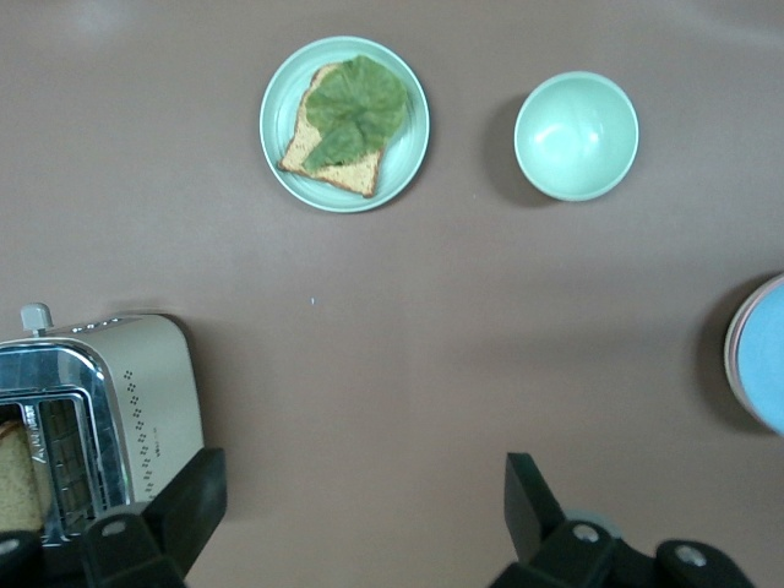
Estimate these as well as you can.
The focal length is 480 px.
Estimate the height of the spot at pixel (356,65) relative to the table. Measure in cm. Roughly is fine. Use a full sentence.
The spot at pixel (356,65) is 2 cm above the table.
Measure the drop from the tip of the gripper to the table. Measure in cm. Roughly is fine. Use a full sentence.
The tool tip's height over the table is 44 cm.
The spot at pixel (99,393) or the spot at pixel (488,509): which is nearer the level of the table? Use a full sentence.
The one that's lower is the spot at pixel (488,509).
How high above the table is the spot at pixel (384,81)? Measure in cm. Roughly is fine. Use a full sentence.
Relative to the table, the height of the spot at pixel (384,81) is 2 cm.
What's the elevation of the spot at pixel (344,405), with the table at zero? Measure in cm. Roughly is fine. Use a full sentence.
The spot at pixel (344,405) is 0 cm above the table.
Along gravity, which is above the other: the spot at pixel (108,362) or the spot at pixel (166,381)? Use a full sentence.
The one that's higher is the spot at pixel (108,362).
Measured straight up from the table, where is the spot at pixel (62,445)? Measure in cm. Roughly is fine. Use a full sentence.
The spot at pixel (62,445) is 16 cm above the table.
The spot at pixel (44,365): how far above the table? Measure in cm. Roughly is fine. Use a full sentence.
Measured up from the table, the spot at pixel (44,365) is at 17 cm.
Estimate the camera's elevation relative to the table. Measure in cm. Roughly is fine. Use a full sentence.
The lens's height over the table is 59 cm.
